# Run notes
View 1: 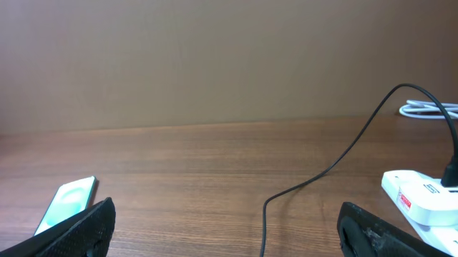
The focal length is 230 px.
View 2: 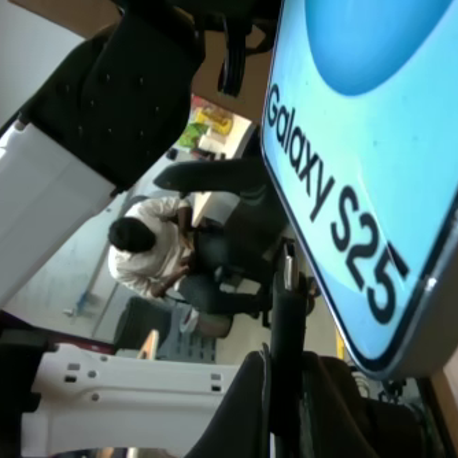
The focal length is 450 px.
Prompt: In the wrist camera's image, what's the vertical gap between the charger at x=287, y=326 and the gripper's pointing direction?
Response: The tool-frame vertical offset from the gripper line to the charger at x=287, y=326 comes out to 14mm up.

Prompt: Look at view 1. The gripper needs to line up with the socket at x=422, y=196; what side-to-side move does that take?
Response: The horizontal offset in the image from the tool tip to the socket at x=422, y=196 is 238mm to the right.

